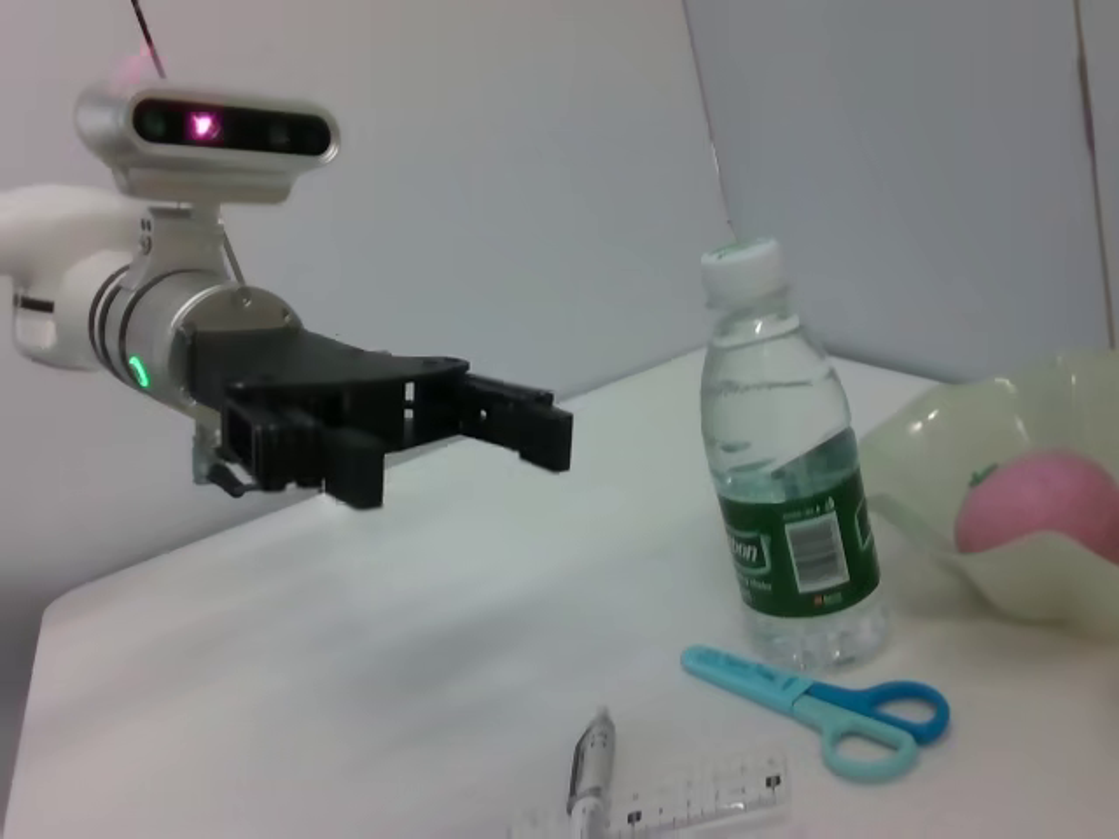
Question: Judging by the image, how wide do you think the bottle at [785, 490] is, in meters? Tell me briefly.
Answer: The true width of the bottle at [785, 490] is 0.057m.

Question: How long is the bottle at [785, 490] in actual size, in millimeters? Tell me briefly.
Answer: End to end, the bottle at [785, 490] spans about 175mm.

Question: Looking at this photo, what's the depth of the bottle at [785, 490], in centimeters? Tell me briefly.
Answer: The distance from the camera to the bottle at [785, 490] is 40.5cm.

